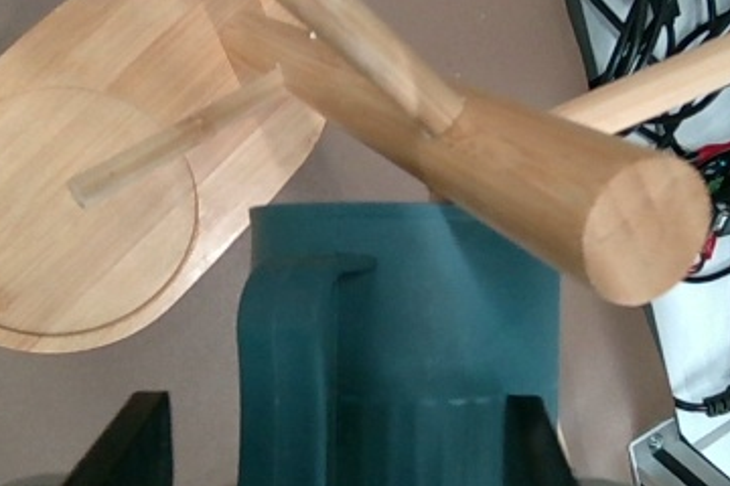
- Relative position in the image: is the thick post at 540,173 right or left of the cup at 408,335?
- right
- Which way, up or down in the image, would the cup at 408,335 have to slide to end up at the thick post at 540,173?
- up
